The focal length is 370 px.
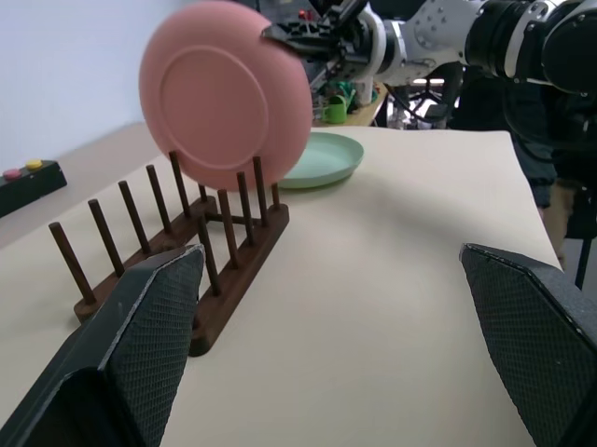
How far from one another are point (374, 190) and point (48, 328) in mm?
387

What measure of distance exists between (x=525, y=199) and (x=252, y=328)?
368mm

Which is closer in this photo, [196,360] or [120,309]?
[120,309]

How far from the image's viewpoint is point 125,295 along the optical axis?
6.9 cm

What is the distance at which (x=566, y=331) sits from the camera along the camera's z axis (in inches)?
2.46

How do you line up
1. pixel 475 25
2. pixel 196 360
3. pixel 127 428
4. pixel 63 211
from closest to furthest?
pixel 127 428 < pixel 196 360 < pixel 475 25 < pixel 63 211

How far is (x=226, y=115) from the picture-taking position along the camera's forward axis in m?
0.355

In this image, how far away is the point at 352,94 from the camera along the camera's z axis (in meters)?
1.332

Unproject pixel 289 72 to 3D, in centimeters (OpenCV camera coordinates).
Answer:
(-0.9, -13.8, 33.1)

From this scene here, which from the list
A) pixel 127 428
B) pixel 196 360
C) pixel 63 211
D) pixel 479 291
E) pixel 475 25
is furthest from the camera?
pixel 63 211

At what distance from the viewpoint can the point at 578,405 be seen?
0.200 feet

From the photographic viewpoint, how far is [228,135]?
14.49 inches

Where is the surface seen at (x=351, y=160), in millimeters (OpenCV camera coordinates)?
(81, -100, 574)

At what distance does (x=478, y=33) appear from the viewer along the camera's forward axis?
33.6 cm

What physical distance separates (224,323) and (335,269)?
0.117 m

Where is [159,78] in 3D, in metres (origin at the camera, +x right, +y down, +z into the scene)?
(-0.136, -0.142, 0.354)

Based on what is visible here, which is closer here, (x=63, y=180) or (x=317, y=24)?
(x=317, y=24)

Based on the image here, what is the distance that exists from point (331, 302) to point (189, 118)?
23.0 centimetres

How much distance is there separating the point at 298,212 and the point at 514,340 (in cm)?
38.4

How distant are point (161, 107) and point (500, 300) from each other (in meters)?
0.370

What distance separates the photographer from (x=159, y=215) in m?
0.472

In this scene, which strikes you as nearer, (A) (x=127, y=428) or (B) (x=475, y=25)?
(A) (x=127, y=428)

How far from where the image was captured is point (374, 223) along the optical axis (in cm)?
42.1
